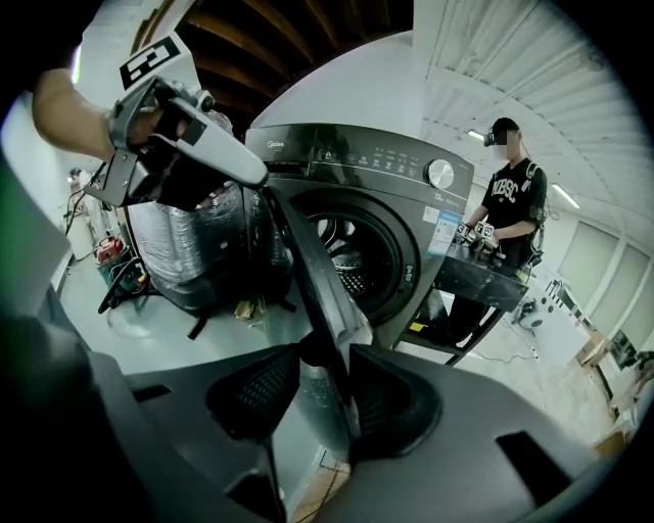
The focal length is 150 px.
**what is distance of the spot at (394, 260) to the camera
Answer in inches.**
Roughly 15.4 in.

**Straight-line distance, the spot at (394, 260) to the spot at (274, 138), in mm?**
Roughly 433 mm.

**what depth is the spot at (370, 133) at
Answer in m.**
Roughly 0.253 m.

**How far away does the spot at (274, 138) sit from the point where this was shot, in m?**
Roughly 0.294 m.

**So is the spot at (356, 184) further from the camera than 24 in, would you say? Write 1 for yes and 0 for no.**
0

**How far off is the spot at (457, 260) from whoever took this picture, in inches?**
Roughly 18.3 in.

